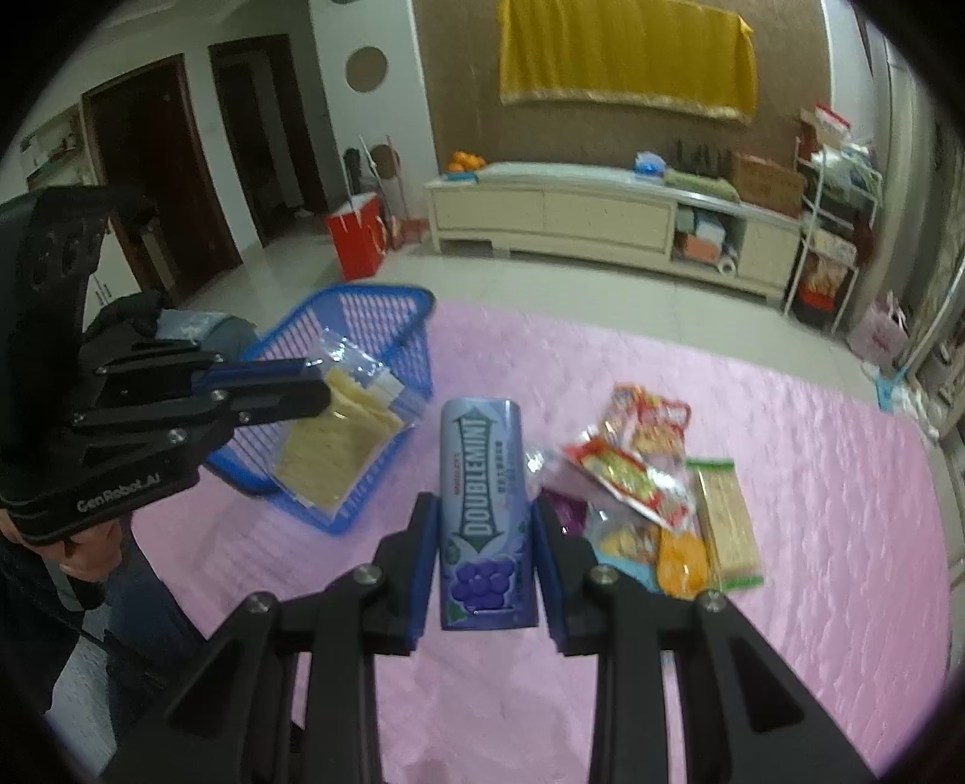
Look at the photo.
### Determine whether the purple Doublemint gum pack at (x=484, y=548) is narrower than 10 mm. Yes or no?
no

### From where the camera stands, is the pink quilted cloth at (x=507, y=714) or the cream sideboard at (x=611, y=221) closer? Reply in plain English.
The pink quilted cloth, it seems.

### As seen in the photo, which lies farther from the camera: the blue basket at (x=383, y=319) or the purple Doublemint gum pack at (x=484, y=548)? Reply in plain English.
The blue basket, by depth.

